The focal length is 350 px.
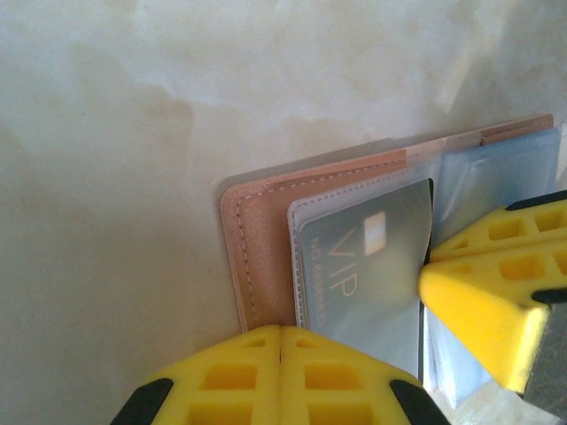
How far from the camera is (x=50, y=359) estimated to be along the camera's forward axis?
0.067 m

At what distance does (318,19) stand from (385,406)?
3.31 inches

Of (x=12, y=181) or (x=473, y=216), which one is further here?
(x=473, y=216)

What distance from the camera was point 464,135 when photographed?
12.1 centimetres

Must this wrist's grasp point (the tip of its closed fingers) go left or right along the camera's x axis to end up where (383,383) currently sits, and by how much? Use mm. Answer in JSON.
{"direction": "right", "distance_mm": 18}

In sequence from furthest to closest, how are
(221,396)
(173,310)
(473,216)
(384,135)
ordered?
(473,216) > (384,135) > (173,310) > (221,396)

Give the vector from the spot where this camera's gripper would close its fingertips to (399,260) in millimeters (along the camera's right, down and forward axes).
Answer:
(37, -20, 15)

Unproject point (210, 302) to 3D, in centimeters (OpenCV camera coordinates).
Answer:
(-1.6, 2.1, 8.3)

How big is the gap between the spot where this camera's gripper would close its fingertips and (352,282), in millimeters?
26

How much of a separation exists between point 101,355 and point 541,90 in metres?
0.189

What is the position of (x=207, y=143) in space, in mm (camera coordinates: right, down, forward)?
(-15, -16, 76)

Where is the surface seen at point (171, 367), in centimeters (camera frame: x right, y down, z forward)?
(-2.1, 3.0, 6.8)

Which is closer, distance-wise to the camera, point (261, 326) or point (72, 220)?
point (72, 220)

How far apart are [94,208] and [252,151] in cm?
3.6

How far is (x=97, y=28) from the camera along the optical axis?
61mm

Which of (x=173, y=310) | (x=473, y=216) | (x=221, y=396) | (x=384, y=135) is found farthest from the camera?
(x=473, y=216)

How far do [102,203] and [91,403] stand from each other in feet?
0.141

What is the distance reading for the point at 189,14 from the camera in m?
0.069

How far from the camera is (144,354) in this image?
7.7 cm

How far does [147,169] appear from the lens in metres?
0.070

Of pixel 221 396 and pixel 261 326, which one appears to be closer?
pixel 221 396

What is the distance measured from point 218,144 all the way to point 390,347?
3.47 inches

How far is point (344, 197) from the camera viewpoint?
9.2 centimetres

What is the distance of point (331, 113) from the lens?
0.092m

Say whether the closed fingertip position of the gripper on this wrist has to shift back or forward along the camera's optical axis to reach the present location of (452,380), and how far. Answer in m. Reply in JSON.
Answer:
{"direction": "forward", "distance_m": 0.043}

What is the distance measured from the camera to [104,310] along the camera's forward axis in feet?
0.233
